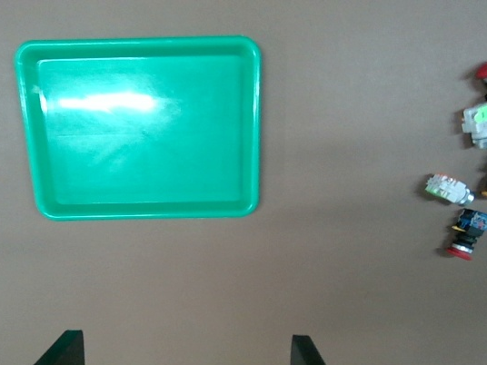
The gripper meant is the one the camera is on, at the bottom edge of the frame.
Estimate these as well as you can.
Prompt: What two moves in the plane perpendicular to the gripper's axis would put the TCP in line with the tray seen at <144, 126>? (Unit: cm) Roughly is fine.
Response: 9 centimetres to the left, 17 centimetres up

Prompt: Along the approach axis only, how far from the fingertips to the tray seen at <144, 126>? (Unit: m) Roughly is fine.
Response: 0.38 metres

